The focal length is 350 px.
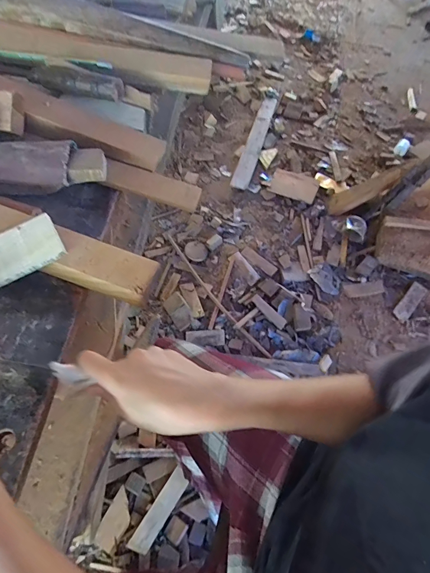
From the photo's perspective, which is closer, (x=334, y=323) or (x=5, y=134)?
(x=5, y=134)

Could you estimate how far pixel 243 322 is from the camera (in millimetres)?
1149

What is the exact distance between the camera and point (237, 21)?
7.587 ft

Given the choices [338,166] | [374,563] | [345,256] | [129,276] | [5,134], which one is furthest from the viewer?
[338,166]

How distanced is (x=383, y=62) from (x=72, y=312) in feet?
8.52

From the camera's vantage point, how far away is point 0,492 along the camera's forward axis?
25.3 centimetres

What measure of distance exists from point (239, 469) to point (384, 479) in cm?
23.2

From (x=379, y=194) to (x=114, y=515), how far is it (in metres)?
1.31

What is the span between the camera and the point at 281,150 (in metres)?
1.59

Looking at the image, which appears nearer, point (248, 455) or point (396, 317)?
point (248, 455)

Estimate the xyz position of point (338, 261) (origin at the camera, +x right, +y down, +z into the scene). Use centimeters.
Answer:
(45.0, -9.1, 126.1)

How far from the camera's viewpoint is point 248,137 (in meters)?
1.62

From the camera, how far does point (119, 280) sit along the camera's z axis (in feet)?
1.19

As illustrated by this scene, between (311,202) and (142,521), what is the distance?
3.995 feet

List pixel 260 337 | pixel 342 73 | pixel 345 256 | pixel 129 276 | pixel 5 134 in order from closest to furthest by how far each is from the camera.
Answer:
pixel 129 276, pixel 5 134, pixel 260 337, pixel 345 256, pixel 342 73

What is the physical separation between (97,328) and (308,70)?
2.13 metres

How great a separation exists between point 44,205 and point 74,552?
2.760ft

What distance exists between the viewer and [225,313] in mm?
1157

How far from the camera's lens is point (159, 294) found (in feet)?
3.98

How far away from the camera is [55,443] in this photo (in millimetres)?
401

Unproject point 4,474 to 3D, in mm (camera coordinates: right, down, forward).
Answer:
(-184, 164, 303)

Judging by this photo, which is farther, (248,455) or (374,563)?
(248,455)

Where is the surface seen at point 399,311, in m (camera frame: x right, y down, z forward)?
(0.640, 0.087, 1.204)
